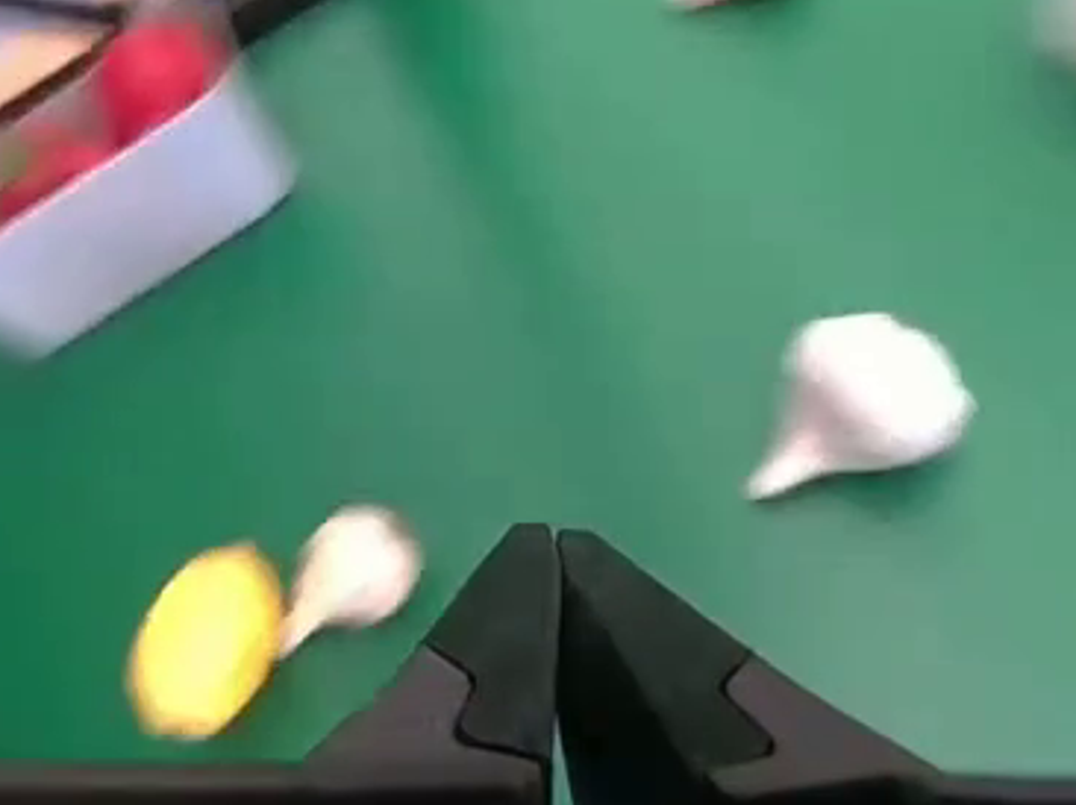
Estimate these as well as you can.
<question>Is the red tomato seen at (157, 71) more than 100 millimeters wide from edge to edge? Write 1 for yes and 0 for no.</question>
<answer>0</answer>
<question>To reach the yellow lemon seen at (204, 653), which vertical direction in the picture must the red tomato seen at (157, 71) travel?</question>
<answer>Down</answer>
<question>Is the yellow lemon seen at (204, 653) too wide to fit between gripper fingers that open to 72 millimeters? Write 1 for yes and 0 for no.</question>
<answer>0</answer>
